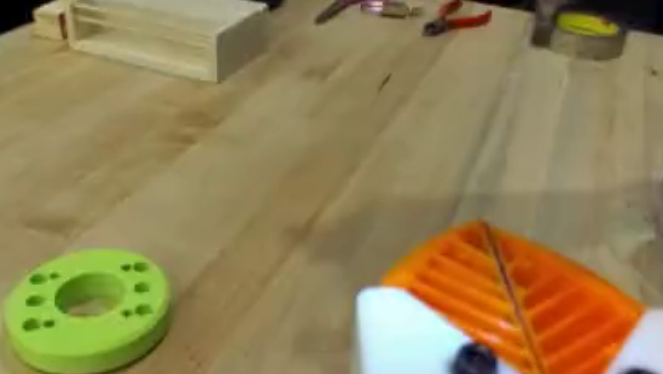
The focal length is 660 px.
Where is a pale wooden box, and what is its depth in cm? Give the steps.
Location: (172, 28)
Edge pixels: (71, 9), (265, 48)
Span in pixels = sqrt((265 - 71)^2 + (48 - 9)^2) = 198 px
Real span: about 21.2 cm
Depth = focal length * real span / span in pixels = 660 * 21.2 / 198 = 70.7 cm
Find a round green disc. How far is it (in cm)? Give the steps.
Location: (86, 307)
Edge pixels: (4, 312), (168, 312)
Span in pixels = 168 - 4 = 164 px
Real span: about 8.7 cm
Depth = focal length * real span / span in pixels = 660 * 8.7 / 164 = 35.0 cm
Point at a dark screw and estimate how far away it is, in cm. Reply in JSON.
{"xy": [474, 362], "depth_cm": 11.2}
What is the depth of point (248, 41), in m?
0.705
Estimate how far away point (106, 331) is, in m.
0.352
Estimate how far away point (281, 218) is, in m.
0.482
